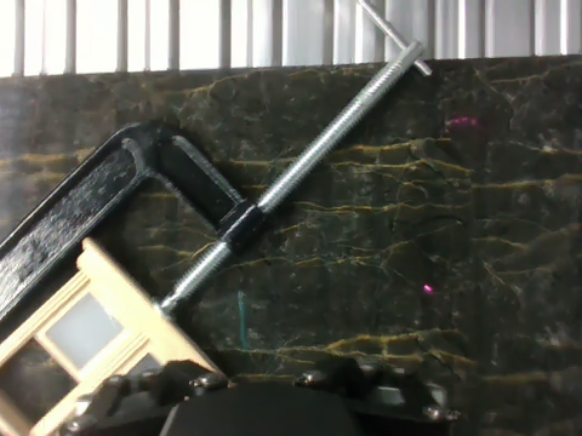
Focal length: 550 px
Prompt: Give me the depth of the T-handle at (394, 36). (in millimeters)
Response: 413 millimeters

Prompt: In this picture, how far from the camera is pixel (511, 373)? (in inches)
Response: 17 inches

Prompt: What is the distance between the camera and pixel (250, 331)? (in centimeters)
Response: 42 centimeters

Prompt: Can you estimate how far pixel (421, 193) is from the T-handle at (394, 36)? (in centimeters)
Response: 12 centimeters

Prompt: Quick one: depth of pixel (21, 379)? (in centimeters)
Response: 42 centimeters

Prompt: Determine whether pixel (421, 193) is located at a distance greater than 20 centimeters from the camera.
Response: Yes

